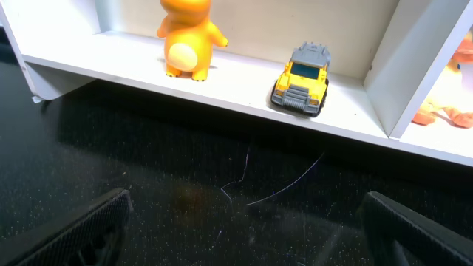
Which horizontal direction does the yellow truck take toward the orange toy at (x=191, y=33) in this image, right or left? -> left
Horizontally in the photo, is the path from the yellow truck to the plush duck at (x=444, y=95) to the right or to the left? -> right
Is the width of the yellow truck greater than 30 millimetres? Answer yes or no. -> yes
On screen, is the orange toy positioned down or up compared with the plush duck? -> up
